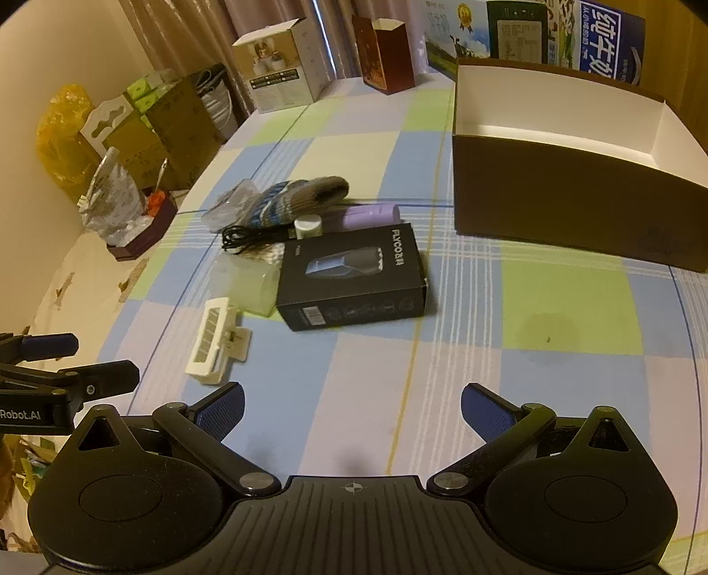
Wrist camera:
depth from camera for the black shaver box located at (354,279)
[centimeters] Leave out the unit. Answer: 27.7
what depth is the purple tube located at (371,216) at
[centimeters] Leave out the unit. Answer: 34.6
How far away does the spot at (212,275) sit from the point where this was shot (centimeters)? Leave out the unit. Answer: 33.8
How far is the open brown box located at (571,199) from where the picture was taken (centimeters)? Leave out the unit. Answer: 24.3
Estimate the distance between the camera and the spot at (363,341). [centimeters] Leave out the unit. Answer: 29.4
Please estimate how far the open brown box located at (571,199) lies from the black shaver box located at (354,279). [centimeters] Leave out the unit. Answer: 21.4
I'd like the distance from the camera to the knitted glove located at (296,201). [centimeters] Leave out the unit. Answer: 31.7
